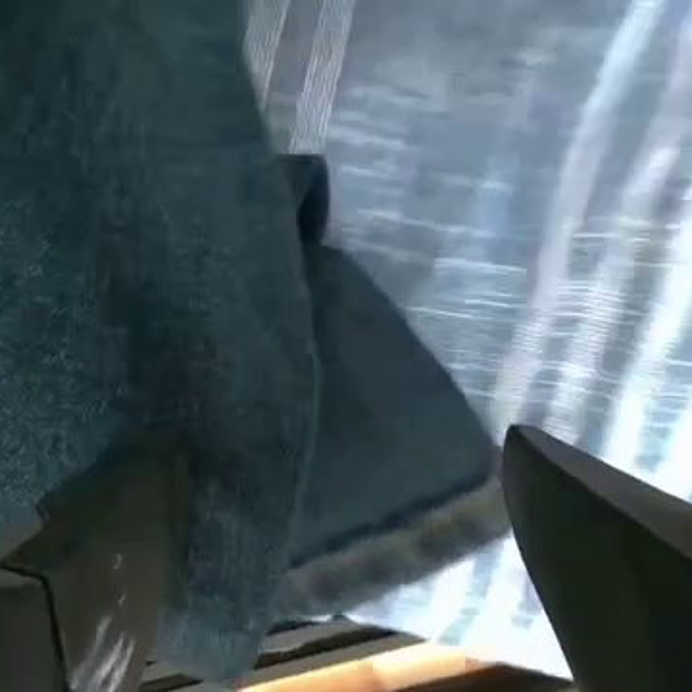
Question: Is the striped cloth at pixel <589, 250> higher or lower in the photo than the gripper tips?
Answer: higher

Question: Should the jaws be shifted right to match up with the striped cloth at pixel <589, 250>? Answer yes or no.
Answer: yes

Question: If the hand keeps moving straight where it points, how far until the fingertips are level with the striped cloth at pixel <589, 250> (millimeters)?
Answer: about 68mm

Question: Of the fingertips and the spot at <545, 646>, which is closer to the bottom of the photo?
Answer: the spot at <545, 646>

